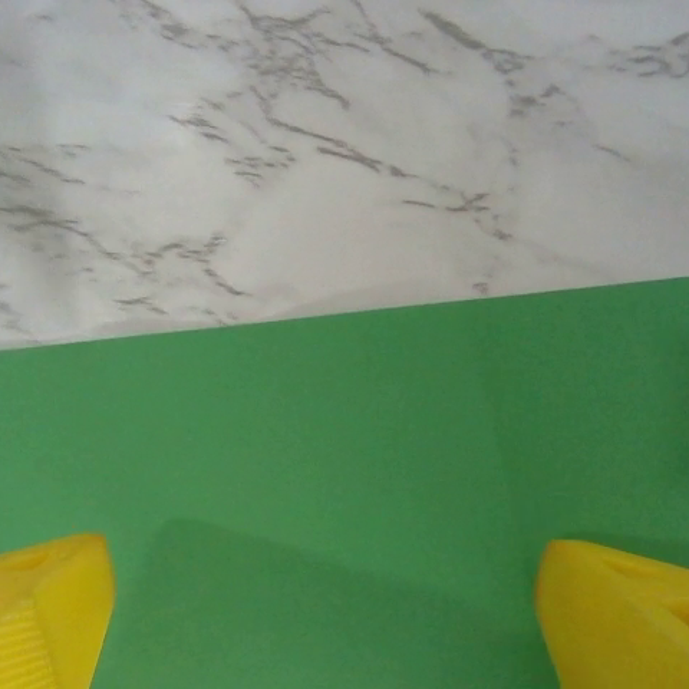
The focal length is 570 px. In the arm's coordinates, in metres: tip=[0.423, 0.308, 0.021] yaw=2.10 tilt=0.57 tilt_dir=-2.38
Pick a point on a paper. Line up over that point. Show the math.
Paper: pixel (329, 498)
Spot straight below the gripper: (331, 560)
Gap right in the image: about -0.001 m
Gap up in the image: about 0.011 m
Image right, in the arm's axes = (cos(yaw), sin(yaw)) = (cos(2.10), sin(2.10)) = (-0.505, 0.863)
Image up, in the arm's axes = (-sin(yaw), cos(yaw)) = (-0.863, -0.505)
Move = gap right * image right + gap up * image up = -0.001 * (-0.505, 0.863) + 0.011 * (-0.863, -0.505) = (-0.009, -0.006) m
Target = tip + move = (0.423, 0.308) + (-0.009, -0.006) = (0.414, 0.302) m
Distance to move = sqrt((-0.009)^2 + (-0.006)^2) = 0.011 m
Lined up before moving (within 0.02 m)? 0.011 < 0.02, so yes
